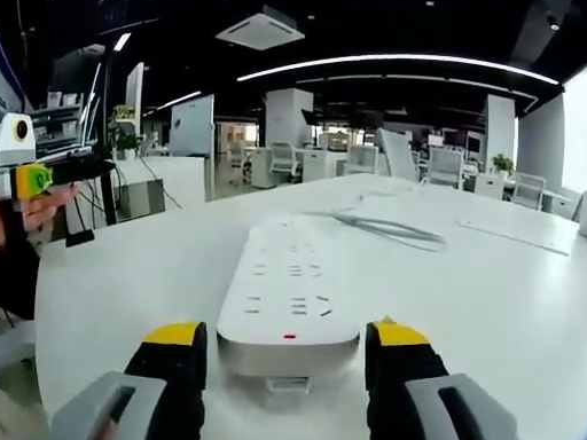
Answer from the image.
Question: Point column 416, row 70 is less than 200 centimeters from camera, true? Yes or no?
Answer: no

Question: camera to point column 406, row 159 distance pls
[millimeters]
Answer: 1433 millimeters

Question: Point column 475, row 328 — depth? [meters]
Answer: 0.139 meters

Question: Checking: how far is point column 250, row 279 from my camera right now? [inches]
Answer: 5.9 inches

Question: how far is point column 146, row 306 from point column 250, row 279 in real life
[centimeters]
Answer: 9.6 centimeters

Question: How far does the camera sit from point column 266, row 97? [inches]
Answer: 211.5 inches

